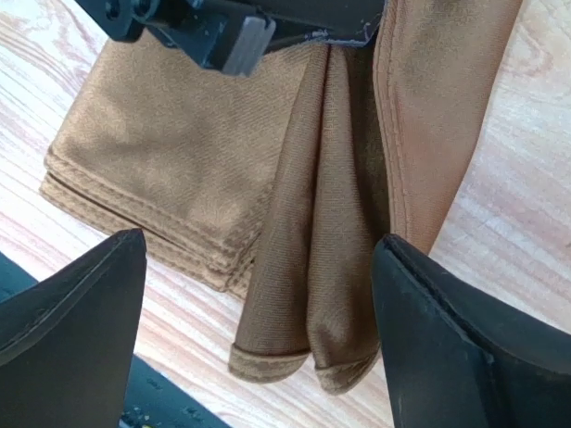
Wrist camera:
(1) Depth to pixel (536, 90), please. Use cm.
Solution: 19.3
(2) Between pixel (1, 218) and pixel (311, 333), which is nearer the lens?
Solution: pixel (311, 333)
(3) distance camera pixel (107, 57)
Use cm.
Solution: 19.7
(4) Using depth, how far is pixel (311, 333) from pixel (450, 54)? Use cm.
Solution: 9.2
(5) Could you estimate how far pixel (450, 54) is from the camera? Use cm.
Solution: 18.0
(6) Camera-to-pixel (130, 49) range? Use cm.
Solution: 19.6
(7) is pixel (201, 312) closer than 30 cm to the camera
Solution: Yes.
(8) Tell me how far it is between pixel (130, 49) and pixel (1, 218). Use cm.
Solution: 8.4
